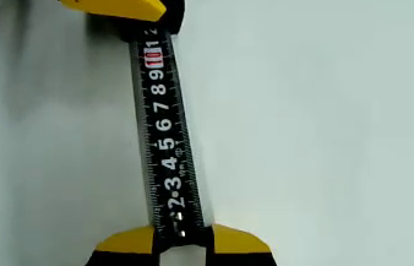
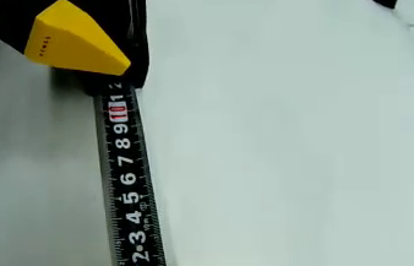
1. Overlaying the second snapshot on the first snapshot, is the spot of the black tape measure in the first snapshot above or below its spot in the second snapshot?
above
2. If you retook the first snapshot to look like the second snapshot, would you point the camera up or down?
up
